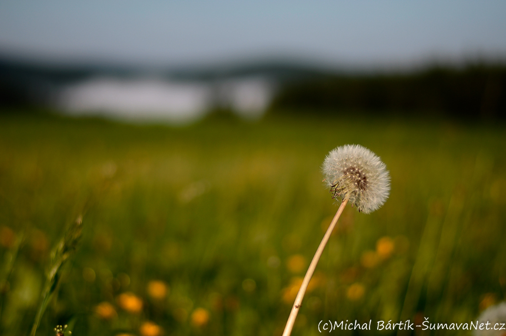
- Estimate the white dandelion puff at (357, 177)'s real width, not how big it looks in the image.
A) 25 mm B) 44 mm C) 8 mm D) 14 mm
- B
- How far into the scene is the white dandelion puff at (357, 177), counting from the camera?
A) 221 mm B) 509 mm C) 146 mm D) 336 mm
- A
